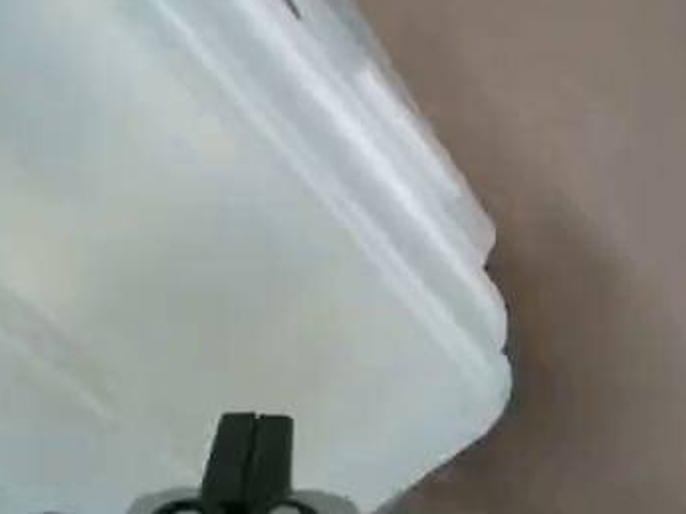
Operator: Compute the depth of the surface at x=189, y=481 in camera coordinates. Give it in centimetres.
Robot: Approximately 30.8cm.
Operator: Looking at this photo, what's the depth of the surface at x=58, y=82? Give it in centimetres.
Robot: Approximately 24.7cm.
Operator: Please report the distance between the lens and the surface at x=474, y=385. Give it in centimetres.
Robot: Approximately 28.4cm.
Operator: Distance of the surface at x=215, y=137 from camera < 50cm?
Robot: Yes.
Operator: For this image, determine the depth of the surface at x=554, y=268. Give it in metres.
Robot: Approximately 0.316m.
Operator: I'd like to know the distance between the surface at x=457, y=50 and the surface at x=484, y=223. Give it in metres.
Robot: Approximately 0.068m.
